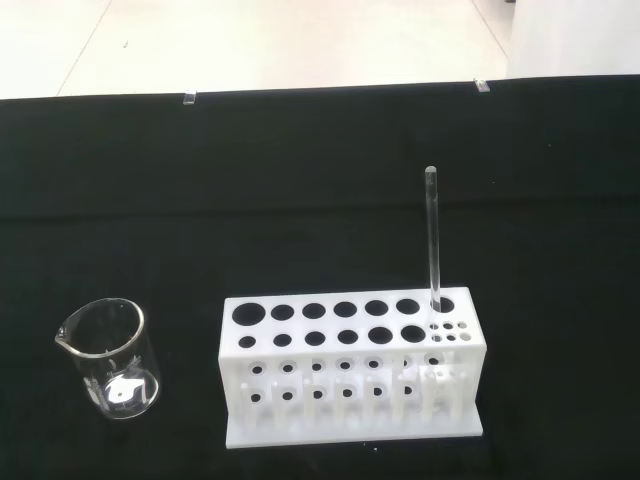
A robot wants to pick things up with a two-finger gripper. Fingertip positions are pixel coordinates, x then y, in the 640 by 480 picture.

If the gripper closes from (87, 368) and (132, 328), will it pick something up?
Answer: No

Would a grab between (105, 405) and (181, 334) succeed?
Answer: No

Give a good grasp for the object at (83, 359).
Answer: [[56, 369], [157, 328]]

